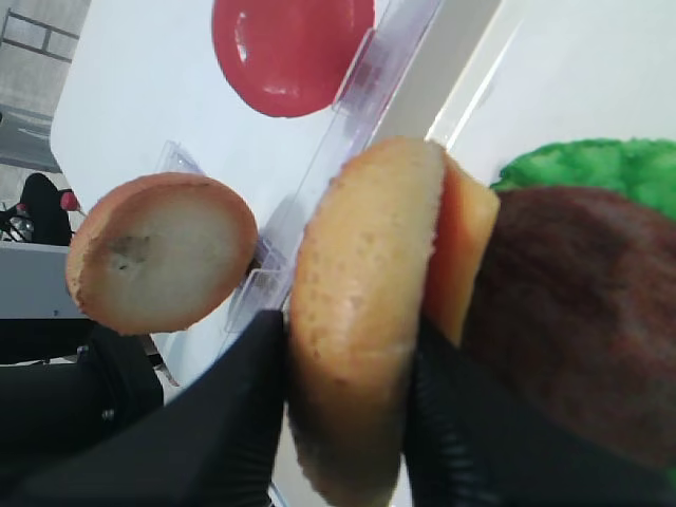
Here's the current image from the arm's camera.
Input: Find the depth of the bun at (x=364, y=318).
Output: 89mm.
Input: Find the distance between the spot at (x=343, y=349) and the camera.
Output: 89mm.
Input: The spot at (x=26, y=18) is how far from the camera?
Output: 2625mm.
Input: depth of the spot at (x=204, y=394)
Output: 81mm.
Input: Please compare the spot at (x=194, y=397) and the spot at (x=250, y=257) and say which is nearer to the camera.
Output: The spot at (x=194, y=397).
